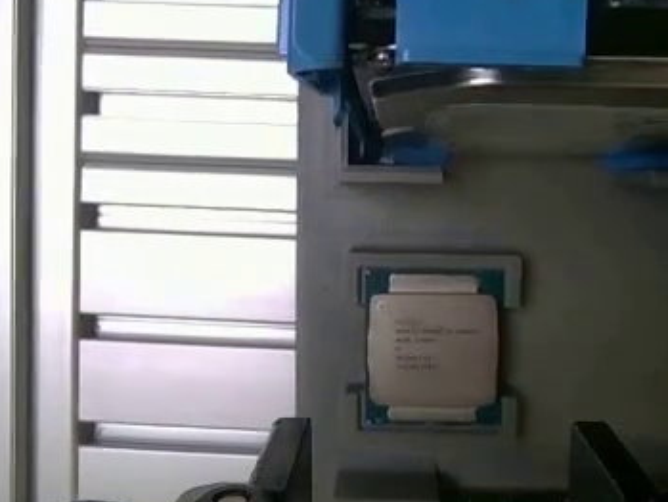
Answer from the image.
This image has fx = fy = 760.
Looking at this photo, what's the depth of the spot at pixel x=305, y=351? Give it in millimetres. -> 264
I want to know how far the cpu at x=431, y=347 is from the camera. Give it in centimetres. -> 24.7
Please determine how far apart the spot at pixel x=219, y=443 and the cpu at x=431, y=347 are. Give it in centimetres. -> 8.8
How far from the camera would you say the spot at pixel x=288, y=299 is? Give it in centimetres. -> 26.8
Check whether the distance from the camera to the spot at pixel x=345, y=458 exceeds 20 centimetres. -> Yes.
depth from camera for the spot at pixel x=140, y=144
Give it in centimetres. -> 26.9
